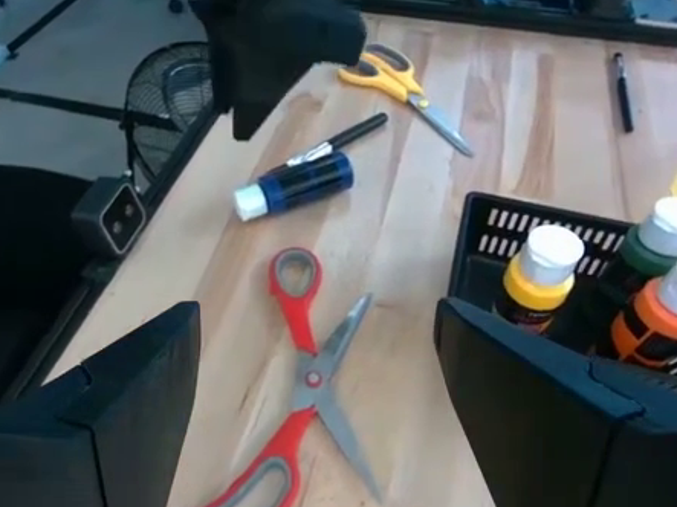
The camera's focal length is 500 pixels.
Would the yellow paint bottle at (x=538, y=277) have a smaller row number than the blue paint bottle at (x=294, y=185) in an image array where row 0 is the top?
no
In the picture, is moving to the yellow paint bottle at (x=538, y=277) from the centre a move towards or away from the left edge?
away from
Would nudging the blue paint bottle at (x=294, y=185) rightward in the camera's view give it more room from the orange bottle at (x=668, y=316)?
no
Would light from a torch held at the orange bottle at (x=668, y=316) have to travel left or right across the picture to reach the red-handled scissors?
left
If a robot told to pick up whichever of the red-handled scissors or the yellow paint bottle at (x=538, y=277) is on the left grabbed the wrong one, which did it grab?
the yellow paint bottle
